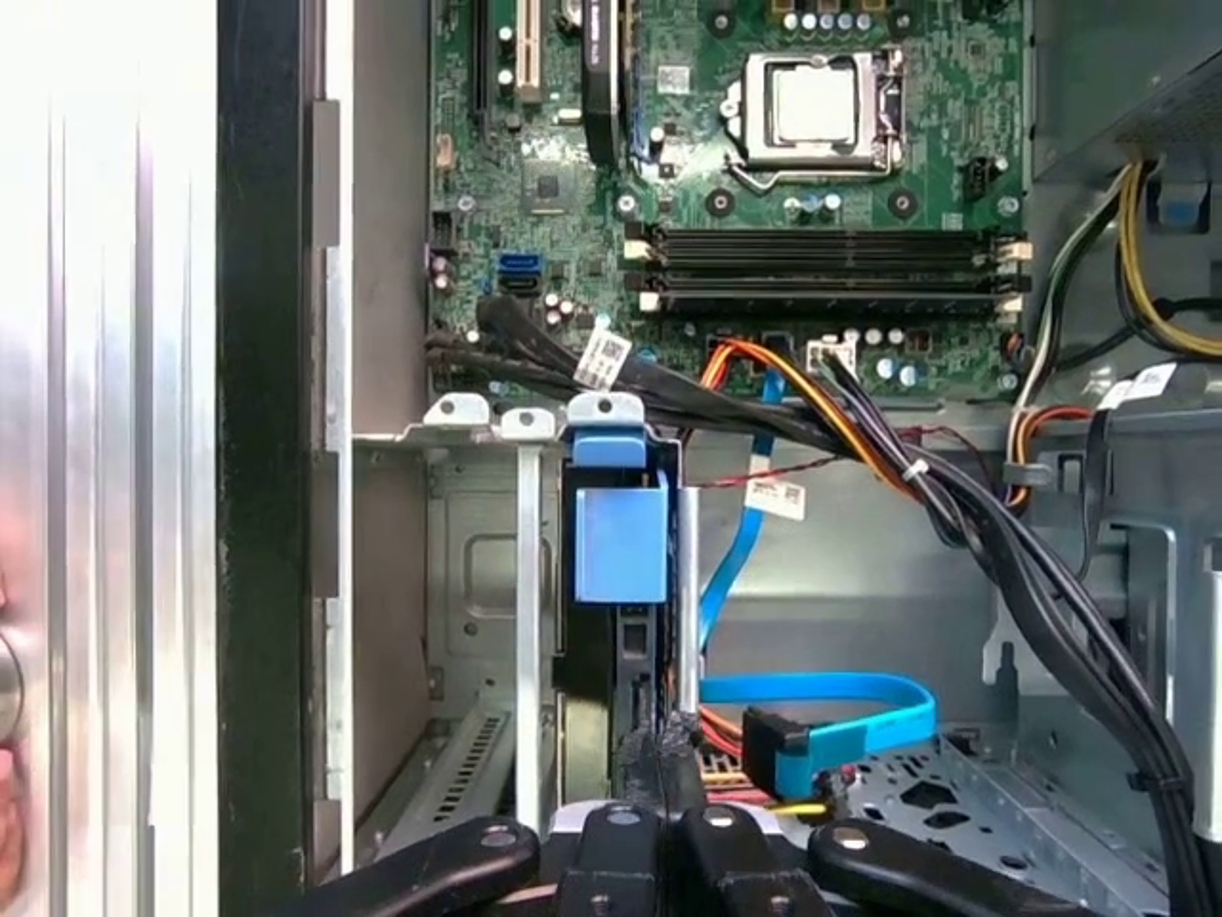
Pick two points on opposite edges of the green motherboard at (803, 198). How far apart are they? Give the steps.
Actual size ≈ 24.1 cm
Edges: (435, 195), (1023, 200)
Size in the image = √((1023 − 435)² + (200 − 195)²) = 588 px
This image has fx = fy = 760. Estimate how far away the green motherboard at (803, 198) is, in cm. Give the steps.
Depth = focal length × actual size ÷ size in the image = 760 × 24.1 ÷ 588 = 31.1 cm
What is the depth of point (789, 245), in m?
0.303
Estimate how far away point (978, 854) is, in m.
0.238
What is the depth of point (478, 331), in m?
0.307
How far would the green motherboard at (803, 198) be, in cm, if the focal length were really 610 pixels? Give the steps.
Depth = focal length × actual size ÷ size in the image = 610 × 24.1 ÷ 588 = 25.0 cm
